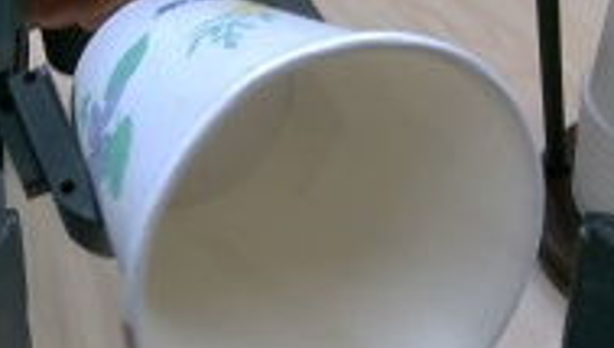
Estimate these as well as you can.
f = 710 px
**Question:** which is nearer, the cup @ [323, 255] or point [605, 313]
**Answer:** Point [605, 313].

